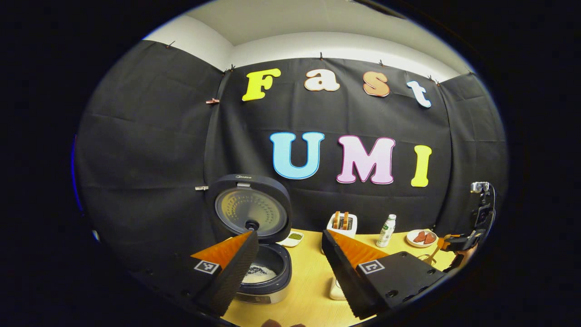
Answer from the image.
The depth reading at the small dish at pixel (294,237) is 27.5 in.
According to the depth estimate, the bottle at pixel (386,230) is 19.4 in from the camera.
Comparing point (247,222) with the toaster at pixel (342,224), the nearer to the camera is point (247,222).
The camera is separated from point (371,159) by 29.6 in.
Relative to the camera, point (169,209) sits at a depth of 24.7 in.
